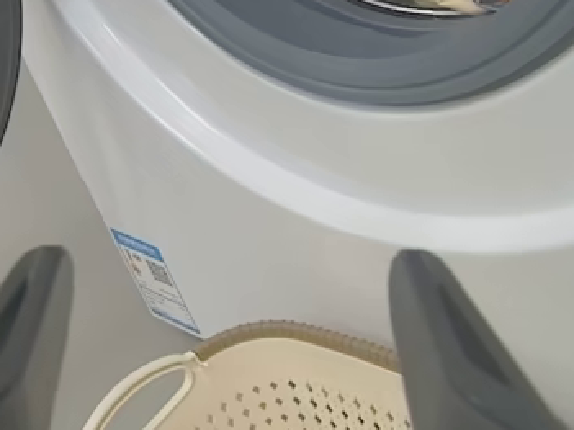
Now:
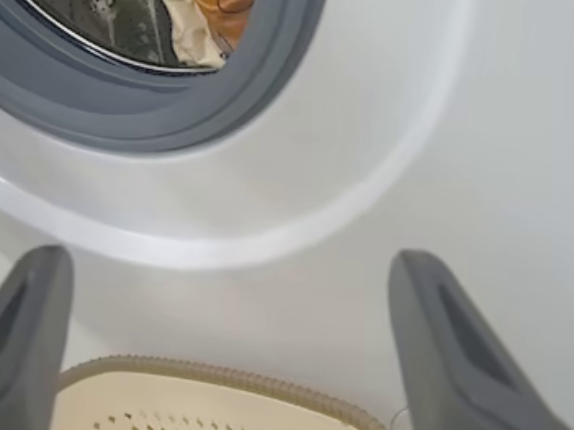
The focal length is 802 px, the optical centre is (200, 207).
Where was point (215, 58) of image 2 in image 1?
[465, 0]
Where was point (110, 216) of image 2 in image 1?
[321, 174]
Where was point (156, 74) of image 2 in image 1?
[389, 13]
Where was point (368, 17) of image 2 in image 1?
out of view
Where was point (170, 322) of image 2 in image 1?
[360, 296]
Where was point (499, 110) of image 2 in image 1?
out of view
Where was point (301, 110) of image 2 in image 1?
out of view
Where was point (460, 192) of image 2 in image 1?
out of view
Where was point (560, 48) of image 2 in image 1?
out of view
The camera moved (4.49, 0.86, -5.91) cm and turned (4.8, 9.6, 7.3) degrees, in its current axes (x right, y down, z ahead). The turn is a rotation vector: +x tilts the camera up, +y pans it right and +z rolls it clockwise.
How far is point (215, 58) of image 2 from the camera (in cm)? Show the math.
Match in image 1: (465, 0)
Lens distortion: small
With the camera's turn undone = (465, 0) rotated by (-4.8, -9.6, -7.3) degrees = (297, 55)
Shift in x = 297 − 215 = 82 px
Pixels from centre = 297 − 200 = 97 px
Depth = (focal length × move right − pixels from centre × move ahead) / shift = (802 × 4.49 − 97 × (-5.91)) / 82 = (3600.98 − (-573.27)) / 82 = 4174.25 / 82 = 50.9 cm
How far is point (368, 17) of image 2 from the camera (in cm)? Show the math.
Match in image 1: out of view, so can't triangulate
Depth ≈ 35.8 cm
